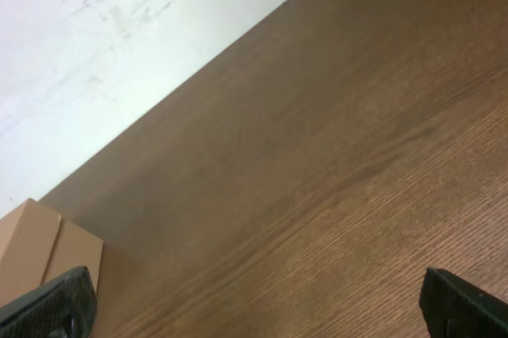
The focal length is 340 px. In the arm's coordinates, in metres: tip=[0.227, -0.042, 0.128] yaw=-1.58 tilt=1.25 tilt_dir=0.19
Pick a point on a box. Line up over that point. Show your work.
Box: at (33, 245)
Going straight down, the gripper lands: below the picture
Gap right in the picture ≈ -0.291 m
Gap up in the picture ≈ 0.125 m
Picture right, in the arm's axes = (cos(yaw), sin(yaw)) = (cos(-1.58), sin(-1.58)) = (-0.009, -1.000)
Picture up, in the arm's axes = (-sin(yaw), cos(yaw)) = (1.000, -0.009)
Move = gap right · picture right + gap up · picture up = -0.291 · (-0.009, -1.000) + 0.125 · (1.000, -0.009) = (0.128, 0.290) m
Target = tip + move = (0.227, -0.042) + (0.128, 0.290) = (0.355, 0.248) m
Distance to move = √(0.128² + 0.290²) = 0.317 m
Lined up before moving (within 0.02 m)? 0.317 ≥ 0.02, so no
